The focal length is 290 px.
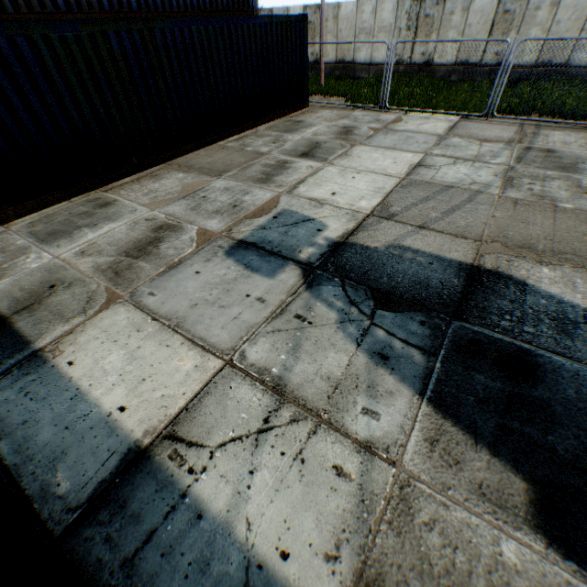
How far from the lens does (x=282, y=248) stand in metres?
4.98

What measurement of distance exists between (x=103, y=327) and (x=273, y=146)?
759 centimetres

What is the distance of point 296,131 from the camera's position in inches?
405

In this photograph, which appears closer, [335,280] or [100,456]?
[100,456]

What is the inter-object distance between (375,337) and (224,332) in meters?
1.85

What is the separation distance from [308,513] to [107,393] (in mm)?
2331

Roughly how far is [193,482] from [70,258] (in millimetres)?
4490

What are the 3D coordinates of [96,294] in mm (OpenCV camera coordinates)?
(-2867, 20, 4277)

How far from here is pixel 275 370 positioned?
10.6 feet

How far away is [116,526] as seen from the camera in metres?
2.26

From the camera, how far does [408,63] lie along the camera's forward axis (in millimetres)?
17250

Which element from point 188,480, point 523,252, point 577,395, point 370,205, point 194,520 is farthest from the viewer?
point 370,205

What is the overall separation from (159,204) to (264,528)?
20.6 feet

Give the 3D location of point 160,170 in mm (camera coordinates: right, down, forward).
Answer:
(-3641, -3366, 8008)

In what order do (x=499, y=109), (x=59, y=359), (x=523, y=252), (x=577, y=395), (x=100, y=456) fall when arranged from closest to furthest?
(x=100, y=456), (x=577, y=395), (x=59, y=359), (x=523, y=252), (x=499, y=109)

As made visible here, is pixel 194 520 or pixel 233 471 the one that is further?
pixel 233 471

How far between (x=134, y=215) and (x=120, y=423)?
4.60m

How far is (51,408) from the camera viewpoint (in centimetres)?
300

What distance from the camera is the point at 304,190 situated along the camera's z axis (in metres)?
6.66

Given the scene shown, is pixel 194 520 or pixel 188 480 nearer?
pixel 194 520

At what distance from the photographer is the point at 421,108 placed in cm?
1168

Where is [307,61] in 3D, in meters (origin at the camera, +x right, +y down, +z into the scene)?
(0.58, -9.45, 11.98)

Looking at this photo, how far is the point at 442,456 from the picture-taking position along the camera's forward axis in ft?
8.29
